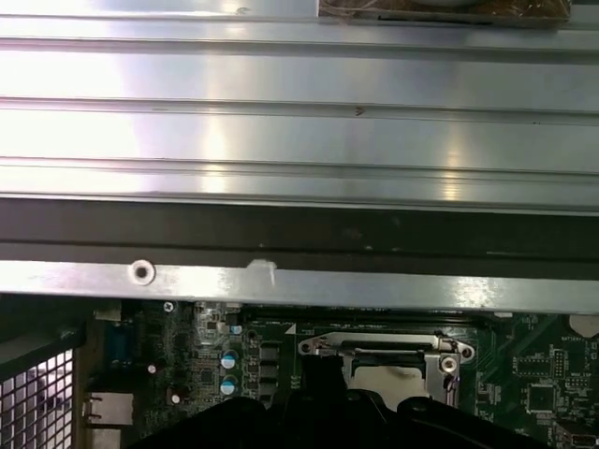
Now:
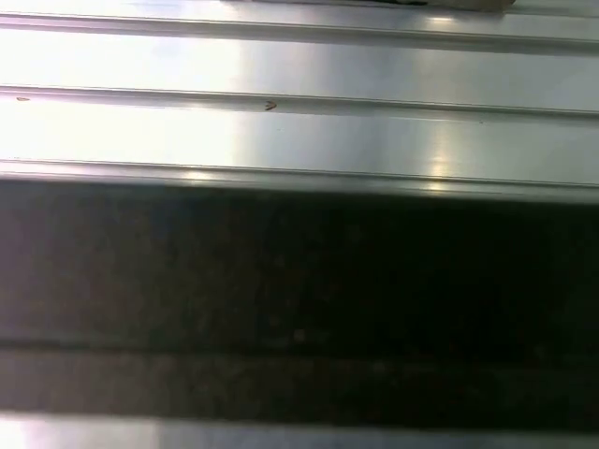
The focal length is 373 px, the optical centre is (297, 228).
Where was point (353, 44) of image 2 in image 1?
[428, 59]
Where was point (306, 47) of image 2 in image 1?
[389, 62]
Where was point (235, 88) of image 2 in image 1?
[331, 97]
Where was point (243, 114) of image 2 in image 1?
[337, 119]
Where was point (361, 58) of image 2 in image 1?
[435, 71]
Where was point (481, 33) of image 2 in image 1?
[536, 47]
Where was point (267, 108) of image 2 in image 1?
[357, 113]
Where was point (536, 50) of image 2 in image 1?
[583, 61]
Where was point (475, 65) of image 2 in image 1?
[530, 75]
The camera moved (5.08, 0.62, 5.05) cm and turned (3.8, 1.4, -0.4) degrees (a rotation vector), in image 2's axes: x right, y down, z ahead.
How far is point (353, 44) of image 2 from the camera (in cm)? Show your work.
Match in image 1: (428, 59)
Lens distortion: small
Corrected for the turn = (428, 59) rotated by (-3.8, -1.4, 0.4) degrees = (416, 90)
Shift in x = 416 - 353 = 63 px
Pixels from centre = 416 - 297 = 119 px
Depth = (focal length · move right - pixels from centre · move ahead) / shift = (373 · 5.08 - 119 · 5.05) / 63 = (1894.84 - 600.95) / 63 = 1293.89 / 63 = 20.5 cm
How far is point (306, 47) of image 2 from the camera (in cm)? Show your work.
Match in image 1: (389, 62)
Lens distortion: small
Corrected for the turn = (389, 62) rotated by (-3.8, -1.4, 0.4) degrees = (378, 92)
Shift in x = 378 - 306 = 72 px
Pixels from centre = 378 - 297 = 81 px
Depth = (focal length · move right - pixels from centre · move ahead) / shift = (373 · 5.08 - 81 · 5.05) / 72 = (1894.84 - 409.05) / 72 = 1485.79 / 72 = 20.6 cm
